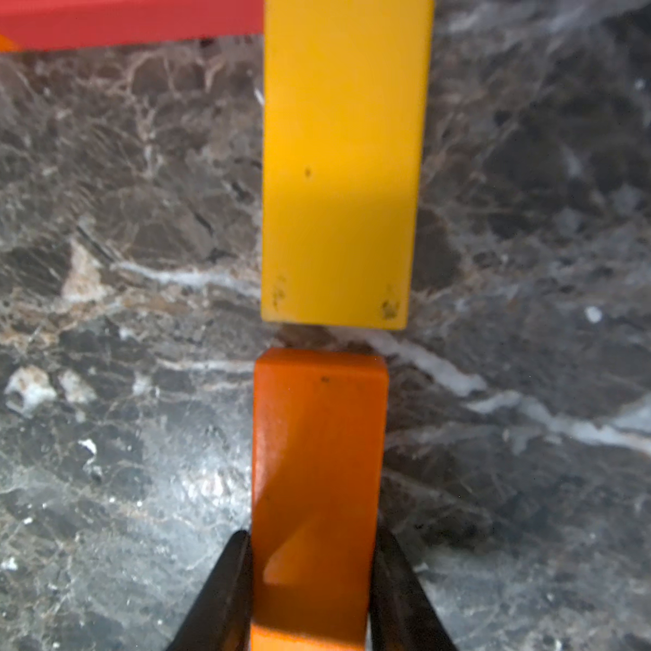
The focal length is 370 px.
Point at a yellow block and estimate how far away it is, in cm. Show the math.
Location: (347, 50)
Endpoints: (263, 162), (419, 164)
Size in pixels = √((419 - 263)² + (164 - 162)²) = 156 px
True size ≈ 2.9 cm
Distance from the camera = focal length × true size / size in pixels = 370 × 2.9 / 156 = 6.9 cm
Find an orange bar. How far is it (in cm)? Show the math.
Location: (321, 394)
Endpoints: (253, 499), (377, 502)
Size in pixels = √((377 - 253)² + (502 - 499)²) = 124 px
True size ≈ 2.8 cm
Distance from the camera = focal length × true size / size in pixels = 370 × 2.8 / 124 = 8.4 cm
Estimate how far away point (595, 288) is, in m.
0.078
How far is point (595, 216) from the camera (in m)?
0.076
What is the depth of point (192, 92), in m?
0.083
